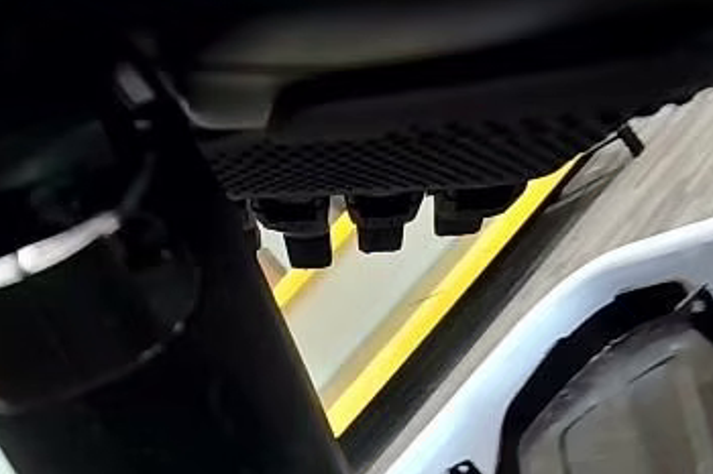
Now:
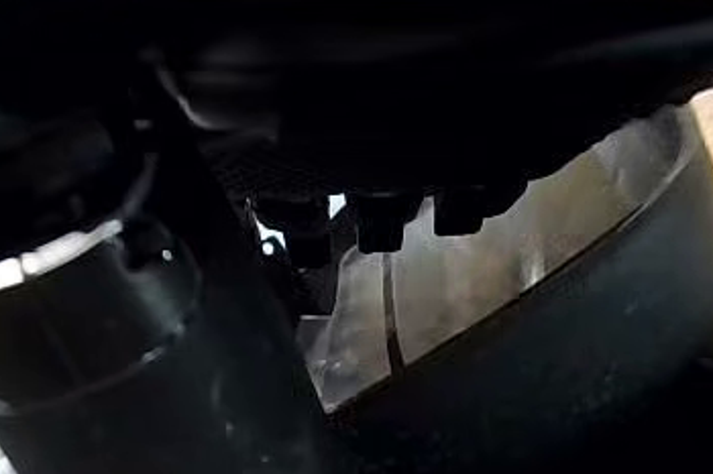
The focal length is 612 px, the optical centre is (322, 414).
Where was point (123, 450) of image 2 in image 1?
on the gripper
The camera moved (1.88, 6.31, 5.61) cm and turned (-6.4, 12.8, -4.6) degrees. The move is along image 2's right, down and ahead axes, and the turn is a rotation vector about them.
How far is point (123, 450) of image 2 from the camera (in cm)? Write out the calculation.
Same point in image 1: it moves with the camera, so can't triangulate
Depth by eye ≈ 5.6 cm
